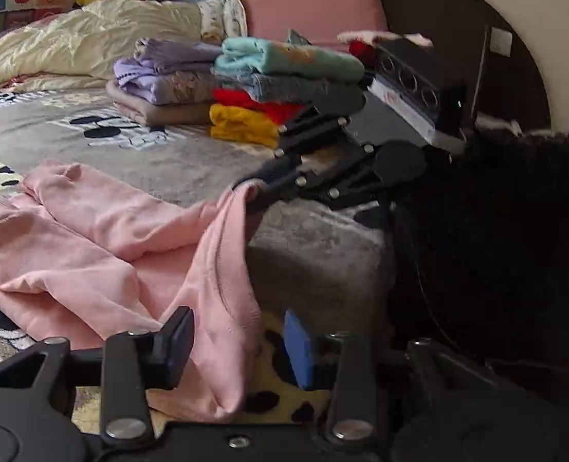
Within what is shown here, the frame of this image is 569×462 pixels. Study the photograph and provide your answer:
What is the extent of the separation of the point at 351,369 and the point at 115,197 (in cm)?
33.3

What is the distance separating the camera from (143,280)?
10.99 inches

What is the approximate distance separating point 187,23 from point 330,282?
120.6 cm

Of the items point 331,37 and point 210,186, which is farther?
point 331,37

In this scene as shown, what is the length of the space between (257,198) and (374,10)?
43.76 inches

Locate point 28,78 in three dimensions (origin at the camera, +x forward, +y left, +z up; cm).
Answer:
(92.9, 78.8, 48.4)

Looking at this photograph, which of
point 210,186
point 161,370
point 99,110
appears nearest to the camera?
point 161,370

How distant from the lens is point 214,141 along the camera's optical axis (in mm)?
616

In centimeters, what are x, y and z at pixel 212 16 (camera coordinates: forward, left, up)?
(123.4, 24.8, 79.0)

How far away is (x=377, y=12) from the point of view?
1.083 metres

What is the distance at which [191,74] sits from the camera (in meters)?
0.655

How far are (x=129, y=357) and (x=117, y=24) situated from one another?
1230 millimetres

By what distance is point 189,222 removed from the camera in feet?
1.030

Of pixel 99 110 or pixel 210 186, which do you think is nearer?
pixel 210 186

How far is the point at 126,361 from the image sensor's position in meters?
0.081

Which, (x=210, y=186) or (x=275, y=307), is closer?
(x=275, y=307)

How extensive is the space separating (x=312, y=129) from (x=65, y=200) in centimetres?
24.5

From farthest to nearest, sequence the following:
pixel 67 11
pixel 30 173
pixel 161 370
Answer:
pixel 67 11
pixel 30 173
pixel 161 370

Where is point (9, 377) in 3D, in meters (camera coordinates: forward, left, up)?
(0.066, 0.061, -0.034)

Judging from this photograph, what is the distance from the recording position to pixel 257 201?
0.918 feet

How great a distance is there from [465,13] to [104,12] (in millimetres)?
1197

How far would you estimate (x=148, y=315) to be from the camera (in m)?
0.241

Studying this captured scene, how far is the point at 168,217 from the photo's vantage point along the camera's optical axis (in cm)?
34.1
